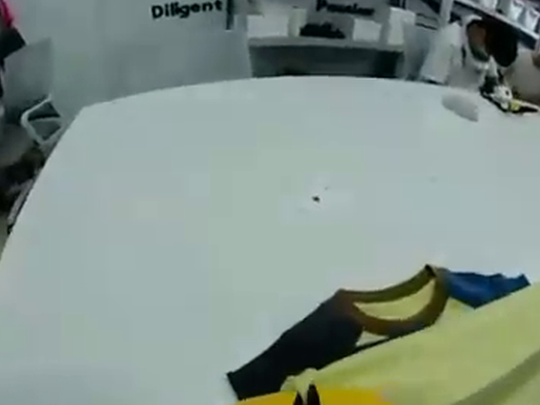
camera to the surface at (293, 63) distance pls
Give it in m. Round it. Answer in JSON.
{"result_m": 2.35}

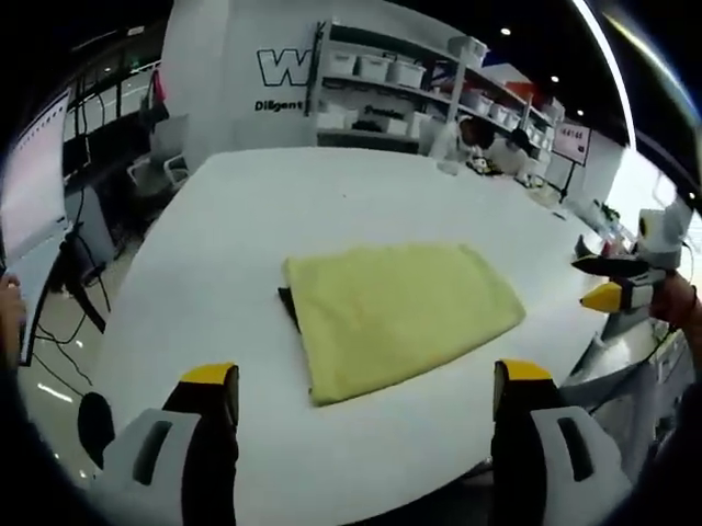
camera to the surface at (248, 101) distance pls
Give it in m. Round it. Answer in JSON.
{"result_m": 1.82}

